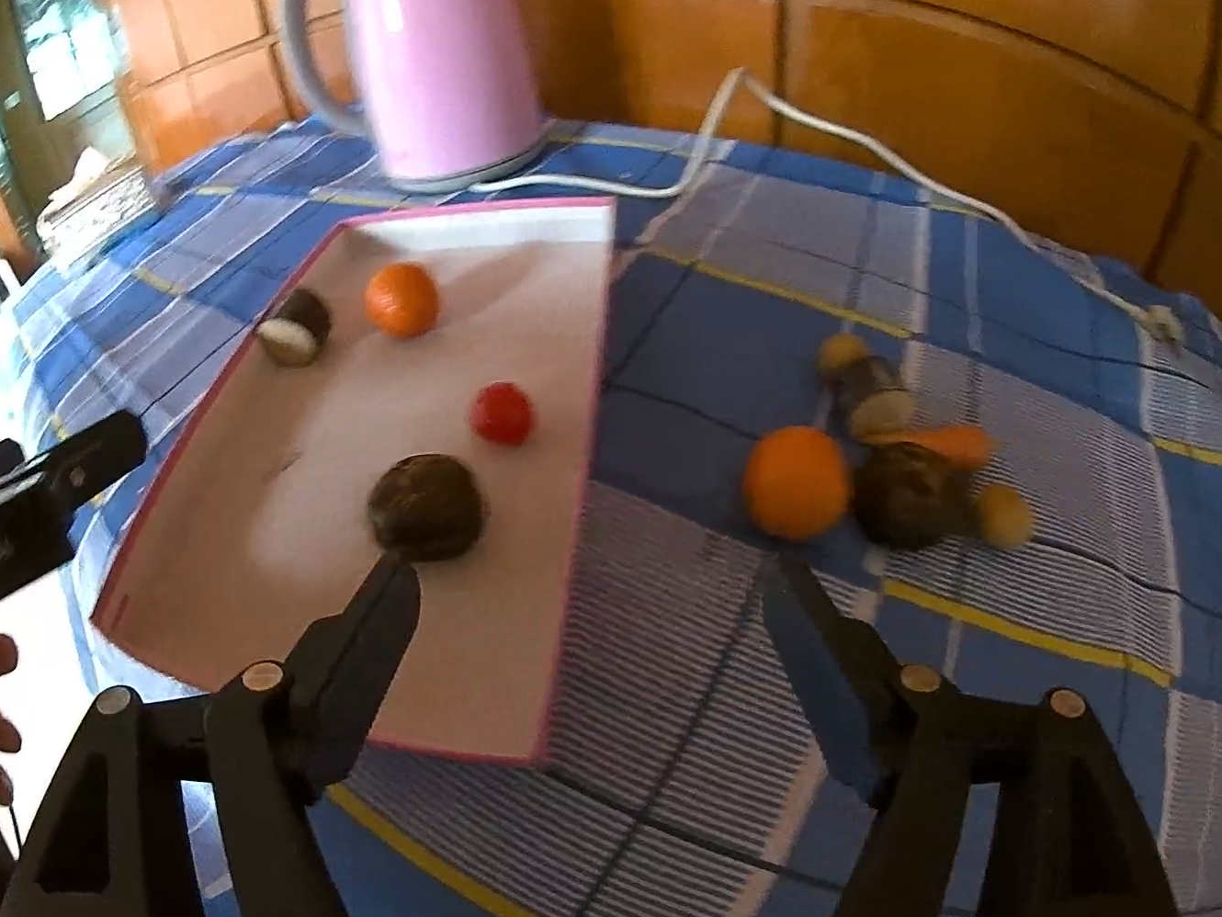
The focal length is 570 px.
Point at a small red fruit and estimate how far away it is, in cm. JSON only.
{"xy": [503, 412], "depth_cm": 21.3}
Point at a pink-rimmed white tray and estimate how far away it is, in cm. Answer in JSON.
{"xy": [511, 685], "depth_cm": 15.9}
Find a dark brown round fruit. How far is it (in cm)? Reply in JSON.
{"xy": [428, 506], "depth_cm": 18.0}
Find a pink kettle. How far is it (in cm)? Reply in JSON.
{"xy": [442, 51], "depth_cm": 34.0}
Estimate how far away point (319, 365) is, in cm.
27.5
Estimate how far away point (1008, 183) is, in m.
0.350
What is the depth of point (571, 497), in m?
0.206
